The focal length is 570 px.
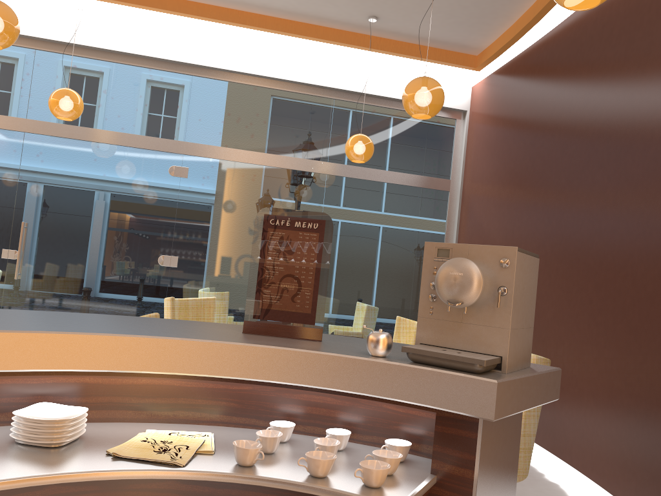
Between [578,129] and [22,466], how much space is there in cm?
458

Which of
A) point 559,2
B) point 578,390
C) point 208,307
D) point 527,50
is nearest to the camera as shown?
point 559,2

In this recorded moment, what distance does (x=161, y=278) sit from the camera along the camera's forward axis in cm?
630

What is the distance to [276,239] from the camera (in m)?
1.87

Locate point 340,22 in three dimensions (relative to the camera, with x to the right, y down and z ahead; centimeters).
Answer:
(11, -239, 608)

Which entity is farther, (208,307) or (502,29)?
(502,29)

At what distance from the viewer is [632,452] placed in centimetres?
350

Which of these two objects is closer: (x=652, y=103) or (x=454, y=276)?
(x=454, y=276)

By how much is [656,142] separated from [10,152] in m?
5.95

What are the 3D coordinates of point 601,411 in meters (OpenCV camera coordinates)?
(1.86, 1.12, 3.92)

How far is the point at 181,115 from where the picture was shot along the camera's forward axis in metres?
6.39

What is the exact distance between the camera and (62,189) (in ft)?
20.1

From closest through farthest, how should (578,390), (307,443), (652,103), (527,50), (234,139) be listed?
(307,443) < (652,103) < (578,390) < (527,50) < (234,139)

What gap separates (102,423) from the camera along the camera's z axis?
165 cm

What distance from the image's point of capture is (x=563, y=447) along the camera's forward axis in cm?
437

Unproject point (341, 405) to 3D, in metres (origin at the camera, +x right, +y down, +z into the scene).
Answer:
(0.03, 0.48, 1.74)

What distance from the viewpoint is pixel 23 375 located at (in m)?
1.45

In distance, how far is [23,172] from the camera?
19.8 feet

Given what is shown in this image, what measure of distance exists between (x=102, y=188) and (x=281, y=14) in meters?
2.67

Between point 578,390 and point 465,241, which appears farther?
point 465,241

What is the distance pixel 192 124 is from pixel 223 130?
345 millimetres

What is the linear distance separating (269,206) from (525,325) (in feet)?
16.8

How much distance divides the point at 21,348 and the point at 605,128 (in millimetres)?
4172
